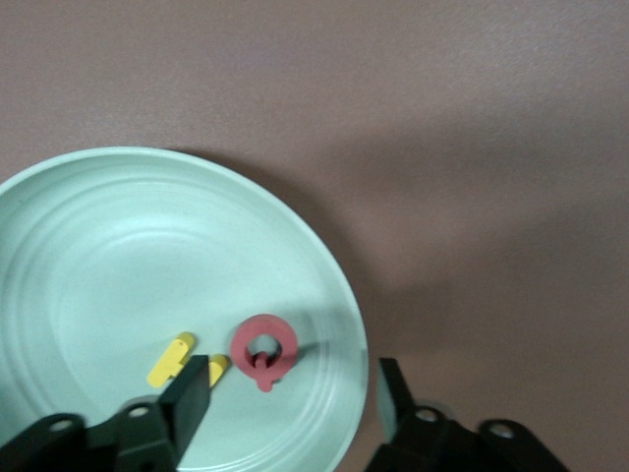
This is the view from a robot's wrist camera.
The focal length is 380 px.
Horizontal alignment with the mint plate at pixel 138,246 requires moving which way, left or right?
left
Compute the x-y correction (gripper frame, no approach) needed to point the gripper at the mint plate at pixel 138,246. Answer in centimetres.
7.7 centimetres to the left and 5.7 centimetres up
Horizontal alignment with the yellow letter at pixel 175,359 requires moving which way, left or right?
left
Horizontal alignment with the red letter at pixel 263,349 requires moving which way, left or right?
left
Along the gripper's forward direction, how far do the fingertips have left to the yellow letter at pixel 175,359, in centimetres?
2.5 centimetres
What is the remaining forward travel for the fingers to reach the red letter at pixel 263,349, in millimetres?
30 millimetres
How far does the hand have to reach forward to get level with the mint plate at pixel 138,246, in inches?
1.0 inches
